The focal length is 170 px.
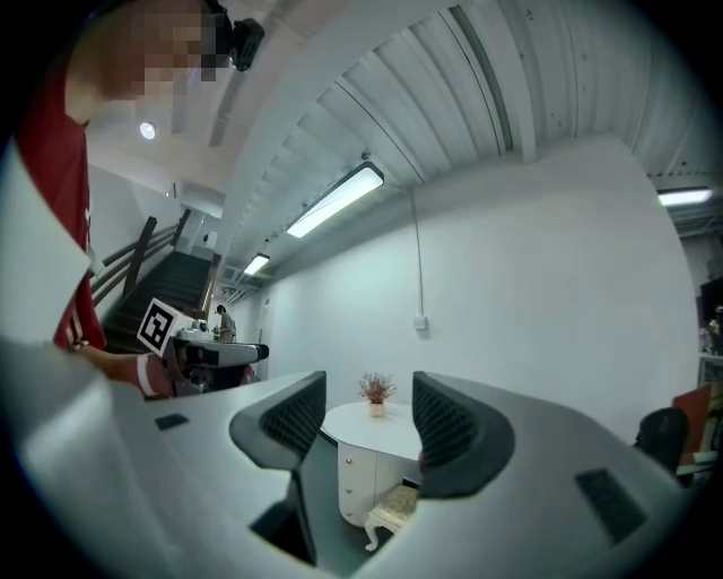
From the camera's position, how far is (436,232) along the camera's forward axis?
1277 mm

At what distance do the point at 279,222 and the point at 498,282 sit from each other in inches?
98.59

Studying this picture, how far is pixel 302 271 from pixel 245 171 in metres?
1.795

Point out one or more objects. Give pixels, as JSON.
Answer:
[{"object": "stool", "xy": [395, 510]}]

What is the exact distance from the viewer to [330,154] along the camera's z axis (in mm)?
1206

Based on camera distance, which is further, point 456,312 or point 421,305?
point 421,305

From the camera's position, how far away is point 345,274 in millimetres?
1909

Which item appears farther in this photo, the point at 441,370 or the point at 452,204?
the point at 452,204

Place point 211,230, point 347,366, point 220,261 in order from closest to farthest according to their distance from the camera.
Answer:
point 347,366, point 211,230, point 220,261

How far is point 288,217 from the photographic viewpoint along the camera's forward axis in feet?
6.669

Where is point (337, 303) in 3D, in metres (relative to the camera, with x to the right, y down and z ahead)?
(-0.325, 0.197, 1.871)

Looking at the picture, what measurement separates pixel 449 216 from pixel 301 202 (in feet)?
5.151

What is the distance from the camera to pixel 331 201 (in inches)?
50.47

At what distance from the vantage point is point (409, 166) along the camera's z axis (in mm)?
1310

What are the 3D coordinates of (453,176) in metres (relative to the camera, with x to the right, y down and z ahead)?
(0.773, -0.967, 1.261)

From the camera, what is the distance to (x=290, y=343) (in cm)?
239.1

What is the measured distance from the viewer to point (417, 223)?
1419 millimetres

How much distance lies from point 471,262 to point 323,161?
1.454 m
